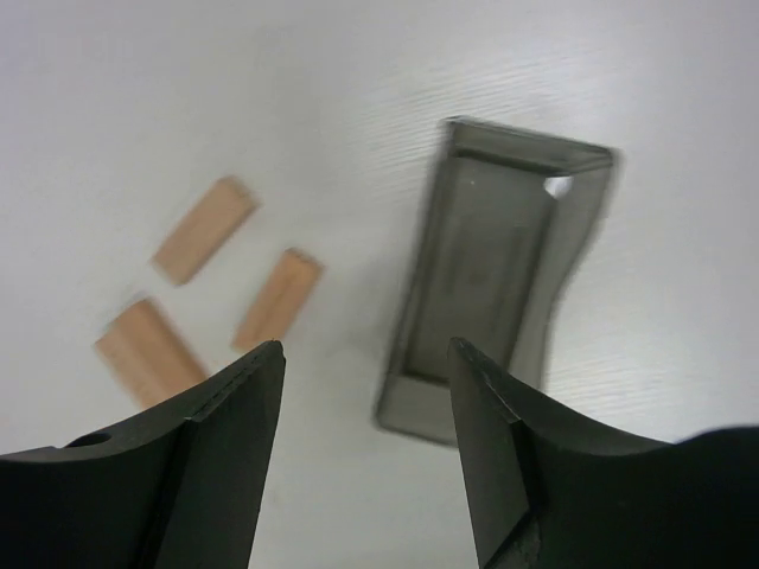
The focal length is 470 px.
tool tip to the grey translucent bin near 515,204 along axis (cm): 13.3
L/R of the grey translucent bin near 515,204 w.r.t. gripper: right
